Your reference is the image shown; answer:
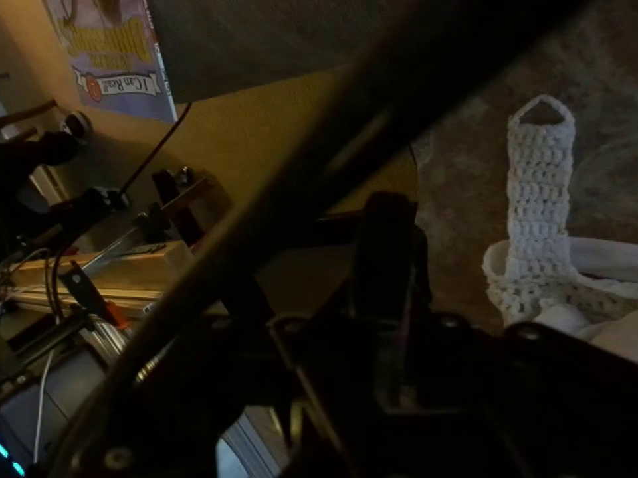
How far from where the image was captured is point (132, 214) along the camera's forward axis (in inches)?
88.34

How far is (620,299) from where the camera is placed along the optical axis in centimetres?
37.7

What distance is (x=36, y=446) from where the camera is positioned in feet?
2.350

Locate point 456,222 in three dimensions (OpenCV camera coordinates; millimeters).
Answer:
(125, -15, 455)

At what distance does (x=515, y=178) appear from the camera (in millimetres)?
385

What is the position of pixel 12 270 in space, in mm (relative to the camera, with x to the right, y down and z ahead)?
(-758, 78, 1157)

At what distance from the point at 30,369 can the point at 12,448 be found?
0.118m

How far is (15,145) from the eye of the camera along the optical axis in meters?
1.990

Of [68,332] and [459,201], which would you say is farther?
[68,332]

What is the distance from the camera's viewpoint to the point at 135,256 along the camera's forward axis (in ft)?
1.917

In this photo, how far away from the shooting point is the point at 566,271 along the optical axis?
39.2 cm

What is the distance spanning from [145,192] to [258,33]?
6.158 feet

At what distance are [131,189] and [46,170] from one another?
0.832 metres

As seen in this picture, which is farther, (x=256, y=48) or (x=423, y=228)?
(x=423, y=228)

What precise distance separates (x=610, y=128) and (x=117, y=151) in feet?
6.553

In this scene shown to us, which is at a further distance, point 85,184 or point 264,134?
point 85,184

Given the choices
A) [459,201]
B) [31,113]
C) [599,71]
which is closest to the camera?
[599,71]

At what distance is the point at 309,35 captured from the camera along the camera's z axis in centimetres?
29.6

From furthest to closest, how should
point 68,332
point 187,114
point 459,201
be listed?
point 187,114, point 68,332, point 459,201

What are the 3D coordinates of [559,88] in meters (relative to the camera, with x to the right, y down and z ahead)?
(0.159, -0.100, 0.336)

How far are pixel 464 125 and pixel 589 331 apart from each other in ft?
0.592

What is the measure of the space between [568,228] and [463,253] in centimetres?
9.9

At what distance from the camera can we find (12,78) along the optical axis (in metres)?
2.372
